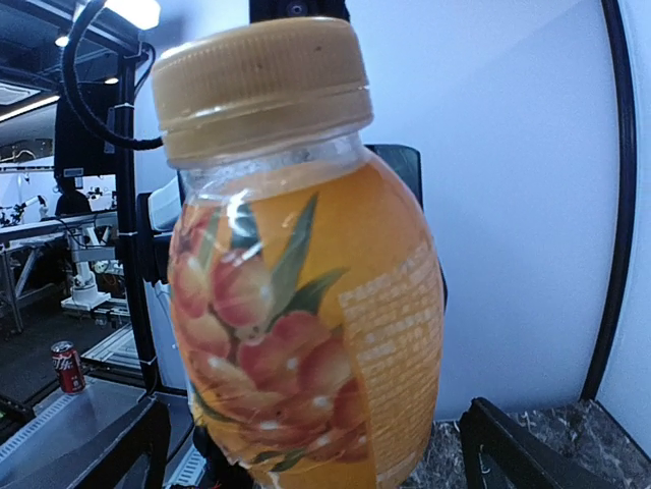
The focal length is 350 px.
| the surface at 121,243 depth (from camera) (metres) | 0.62 |
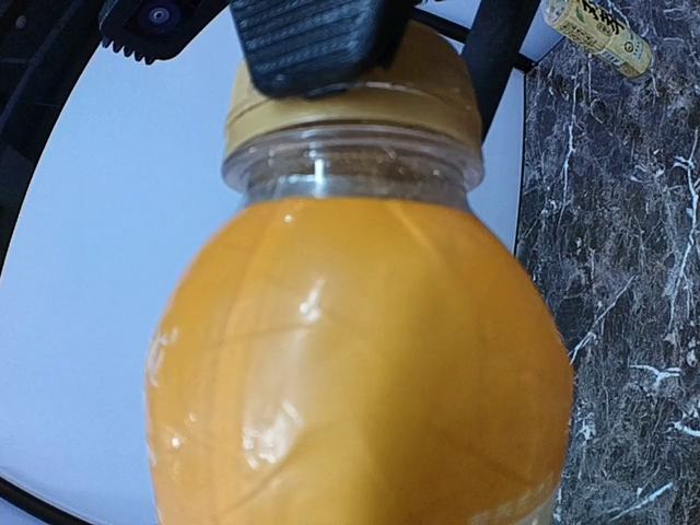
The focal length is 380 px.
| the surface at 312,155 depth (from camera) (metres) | 0.07 |
